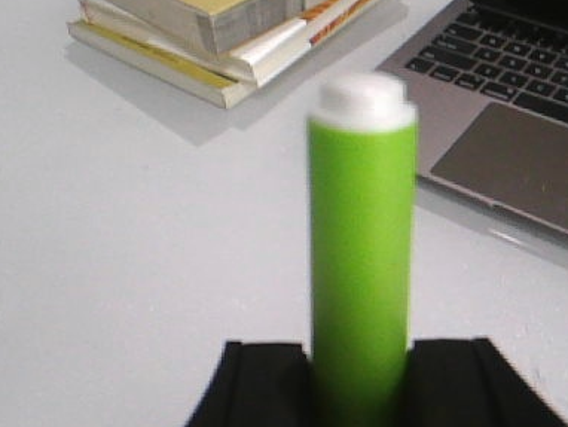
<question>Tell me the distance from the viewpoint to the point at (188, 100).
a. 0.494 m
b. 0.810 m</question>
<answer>a.</answer>
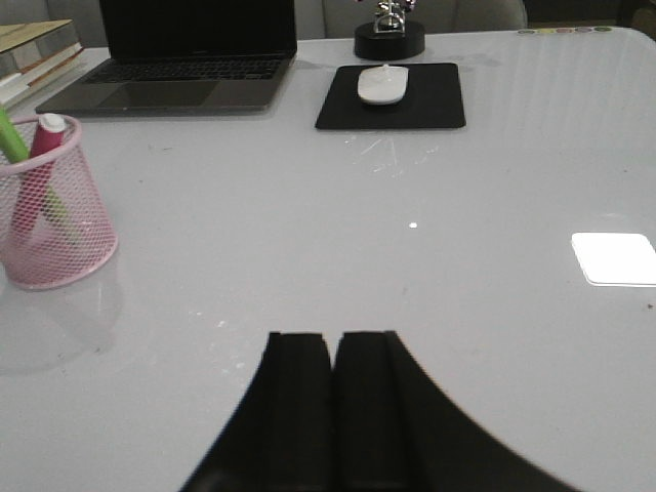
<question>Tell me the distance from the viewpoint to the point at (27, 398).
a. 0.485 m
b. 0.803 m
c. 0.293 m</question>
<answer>c.</answer>
